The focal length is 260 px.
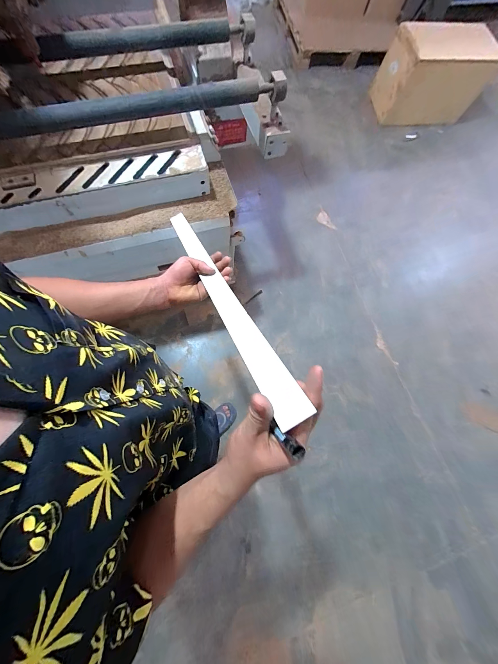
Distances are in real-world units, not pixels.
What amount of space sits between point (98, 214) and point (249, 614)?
5.870 ft

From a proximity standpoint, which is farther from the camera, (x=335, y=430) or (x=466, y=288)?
(x=466, y=288)

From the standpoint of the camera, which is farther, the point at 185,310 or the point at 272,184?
the point at 272,184

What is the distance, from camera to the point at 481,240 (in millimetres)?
1905

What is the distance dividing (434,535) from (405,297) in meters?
1.302

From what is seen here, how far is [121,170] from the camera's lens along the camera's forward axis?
2.667 feet

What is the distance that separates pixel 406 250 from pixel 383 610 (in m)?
1.978

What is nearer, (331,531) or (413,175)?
(331,531)

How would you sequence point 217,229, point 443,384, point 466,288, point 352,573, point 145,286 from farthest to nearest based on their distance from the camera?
point 466,288 → point 443,384 → point 352,573 → point 217,229 → point 145,286

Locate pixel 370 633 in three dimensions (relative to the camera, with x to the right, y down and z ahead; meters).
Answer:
(0.499, 1.238, 1.161)

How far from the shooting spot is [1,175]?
744 mm

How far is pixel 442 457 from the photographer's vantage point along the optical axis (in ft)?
4.805

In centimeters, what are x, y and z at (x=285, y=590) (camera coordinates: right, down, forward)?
(16.1, 117.8, 126.1)

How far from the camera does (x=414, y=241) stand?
1894mm

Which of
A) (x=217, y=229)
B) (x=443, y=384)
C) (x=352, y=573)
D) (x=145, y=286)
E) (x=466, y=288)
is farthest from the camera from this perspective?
(x=466, y=288)

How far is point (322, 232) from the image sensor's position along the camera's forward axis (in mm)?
1853

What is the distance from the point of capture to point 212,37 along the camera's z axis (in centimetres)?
90.0

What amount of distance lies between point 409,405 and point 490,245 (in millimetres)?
1354

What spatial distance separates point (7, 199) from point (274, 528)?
5.659ft

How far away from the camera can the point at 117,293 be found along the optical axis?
471 millimetres

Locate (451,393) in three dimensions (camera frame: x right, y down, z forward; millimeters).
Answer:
(1188, 348, 1608)

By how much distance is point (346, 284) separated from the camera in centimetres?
177.8

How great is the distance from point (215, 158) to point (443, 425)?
1.792 metres
